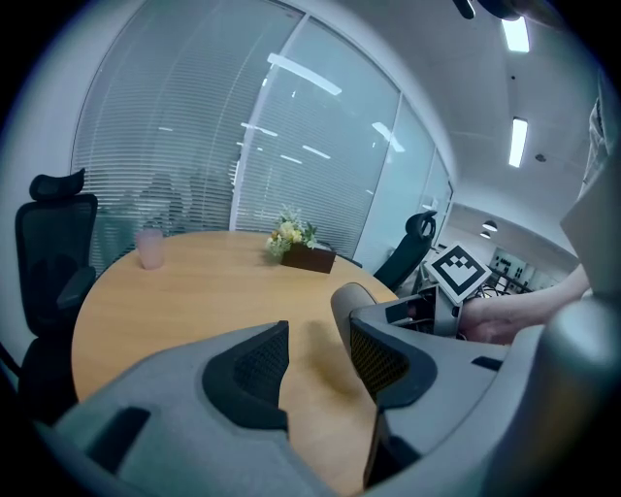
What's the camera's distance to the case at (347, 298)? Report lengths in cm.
about 22.8cm
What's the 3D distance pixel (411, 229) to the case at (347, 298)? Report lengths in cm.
about 64.0cm
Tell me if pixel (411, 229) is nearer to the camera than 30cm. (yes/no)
no
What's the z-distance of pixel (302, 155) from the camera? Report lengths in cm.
about 80.4cm
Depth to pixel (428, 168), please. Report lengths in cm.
about 157.8cm
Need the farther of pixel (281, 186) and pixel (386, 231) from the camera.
pixel (386, 231)
